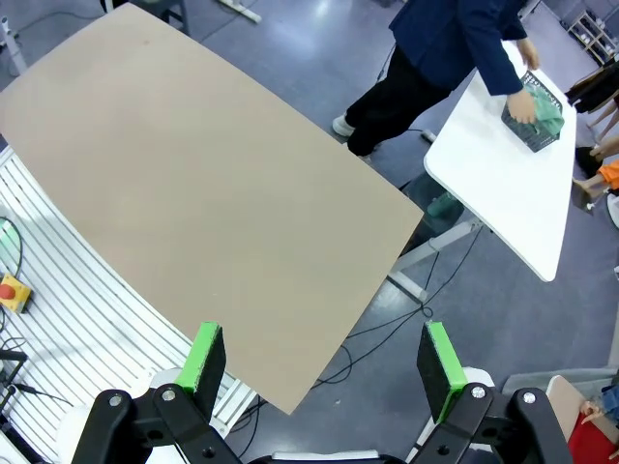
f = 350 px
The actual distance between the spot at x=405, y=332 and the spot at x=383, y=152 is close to 1.06 m.
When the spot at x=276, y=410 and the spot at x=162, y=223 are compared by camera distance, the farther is the spot at x=276, y=410.
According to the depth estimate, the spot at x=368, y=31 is 2.45 m from the camera.
